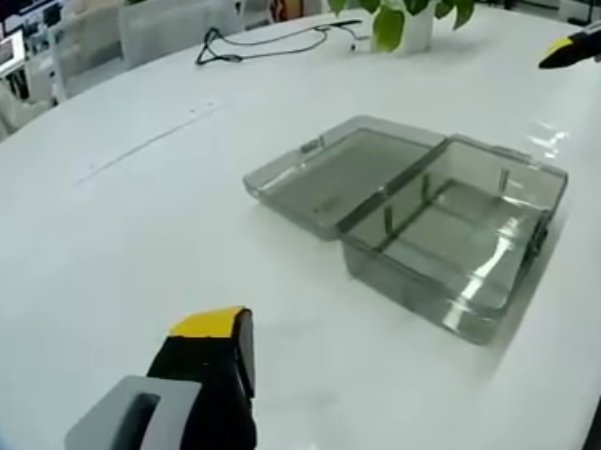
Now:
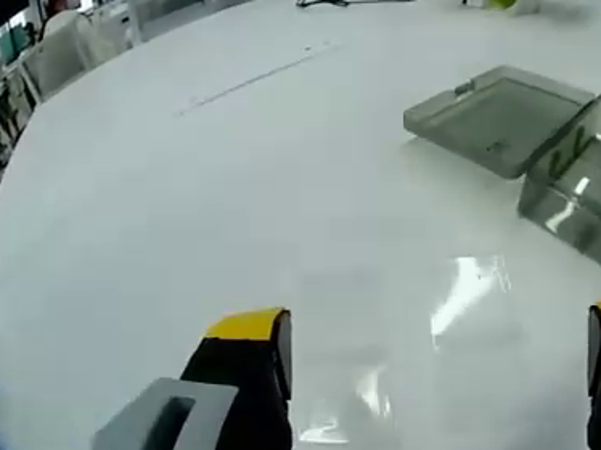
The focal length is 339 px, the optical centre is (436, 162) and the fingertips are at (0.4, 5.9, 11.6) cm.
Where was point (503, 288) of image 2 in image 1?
[318, 355]
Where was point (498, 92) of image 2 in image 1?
[352, 144]
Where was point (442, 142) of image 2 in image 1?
[275, 206]
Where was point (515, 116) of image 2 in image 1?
[359, 169]
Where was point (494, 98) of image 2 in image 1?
[345, 152]
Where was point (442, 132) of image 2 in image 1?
[277, 196]
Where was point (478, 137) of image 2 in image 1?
[308, 199]
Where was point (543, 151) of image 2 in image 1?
[370, 208]
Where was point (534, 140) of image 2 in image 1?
[361, 197]
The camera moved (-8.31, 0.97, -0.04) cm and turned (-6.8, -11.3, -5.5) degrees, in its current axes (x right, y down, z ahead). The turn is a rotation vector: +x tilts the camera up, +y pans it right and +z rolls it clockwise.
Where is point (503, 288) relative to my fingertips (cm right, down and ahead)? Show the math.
In image 1: (318, 355)
Lens distortion: too large to triangulate
Estimated depth ≈ 19.5 cm
Right of the camera ≈ 4.1 cm
Down from the camera ≈ 7.7 cm
From the fingertips = (right, down, depth) - fingertips = (4.1, 7.7, 19.5) - (0.4, 5.9, 11.6) = (3.7, 1.8, 7.9) cm
Between the fingers? no
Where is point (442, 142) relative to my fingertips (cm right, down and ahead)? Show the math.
In image 1: (275, 206)
Lens distortion: too large to triangulate
Estimated depth ≈ 26.4 cm
Right of the camera = (x - centre x) × depth / focal length = (442 - 436) × 26.4 / 339 = 0.5 cm
Down from the camera = (y - centre y) × depth / focal length = (142 - 162) × 26.4 / 339 = -1.6 cm
From the fingertips = (right, down, depth) - fingertips = (0.5, -1.6, 26.4) - (0.4, 5.9, 11.6) = (0.1, -7.5, 14.8) cm
Between the fingers? no
